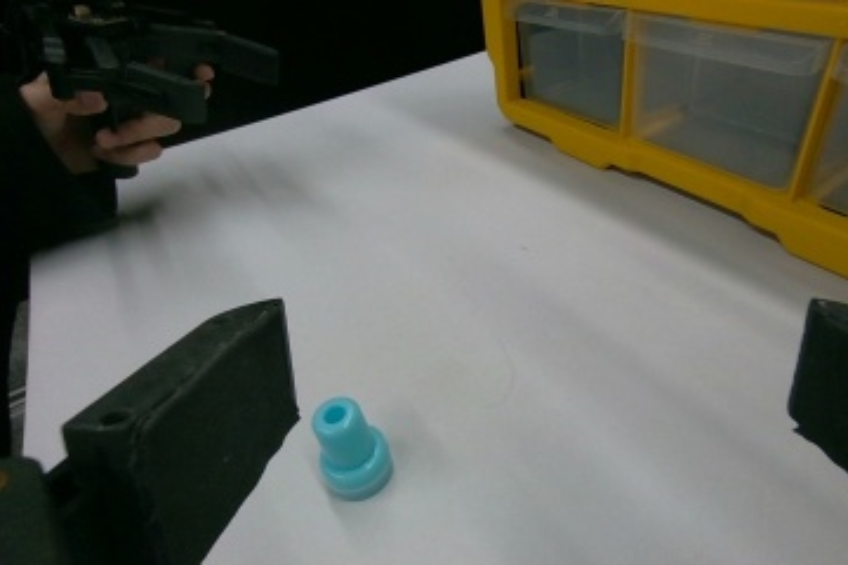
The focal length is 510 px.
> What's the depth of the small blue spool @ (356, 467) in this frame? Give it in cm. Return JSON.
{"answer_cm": 19}
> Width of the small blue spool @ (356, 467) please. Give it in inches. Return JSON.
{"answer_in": 1}
